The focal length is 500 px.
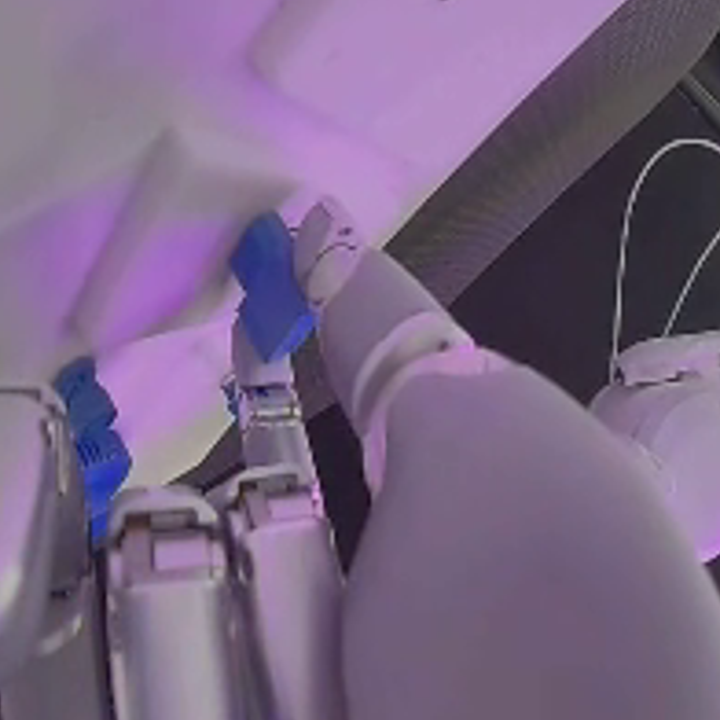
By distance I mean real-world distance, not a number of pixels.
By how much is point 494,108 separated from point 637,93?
29.4 cm

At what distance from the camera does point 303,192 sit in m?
0.142

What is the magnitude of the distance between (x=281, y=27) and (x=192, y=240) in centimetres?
4.8

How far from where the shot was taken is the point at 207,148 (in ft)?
0.325

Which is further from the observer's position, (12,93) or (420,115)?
(420,115)

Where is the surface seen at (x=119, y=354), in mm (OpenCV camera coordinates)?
(-73, -3, 141)

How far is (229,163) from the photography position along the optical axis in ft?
0.350

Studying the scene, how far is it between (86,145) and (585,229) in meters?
0.720

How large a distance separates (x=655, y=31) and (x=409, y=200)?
0.681ft

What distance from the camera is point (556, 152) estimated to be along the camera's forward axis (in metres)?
0.364

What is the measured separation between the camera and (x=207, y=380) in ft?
0.727

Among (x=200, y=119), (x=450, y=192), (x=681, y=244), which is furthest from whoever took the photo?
(x=681, y=244)

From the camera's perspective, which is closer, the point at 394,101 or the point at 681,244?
the point at 394,101

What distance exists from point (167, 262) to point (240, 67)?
0.044m

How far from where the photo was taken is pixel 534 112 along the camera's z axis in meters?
0.246

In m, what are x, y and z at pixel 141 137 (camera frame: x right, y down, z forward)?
(-0.041, -0.034, 0.086)

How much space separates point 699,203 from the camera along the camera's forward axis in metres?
0.628

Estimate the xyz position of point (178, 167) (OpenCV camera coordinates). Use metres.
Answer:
(-0.037, -0.032, 0.096)

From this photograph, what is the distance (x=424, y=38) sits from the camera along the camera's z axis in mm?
114

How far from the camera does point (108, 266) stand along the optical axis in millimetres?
104

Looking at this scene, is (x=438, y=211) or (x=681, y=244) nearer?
(x=438, y=211)

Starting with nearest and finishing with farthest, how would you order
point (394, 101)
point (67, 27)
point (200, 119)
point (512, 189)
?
point (67, 27), point (200, 119), point (394, 101), point (512, 189)

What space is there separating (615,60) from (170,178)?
0.280m
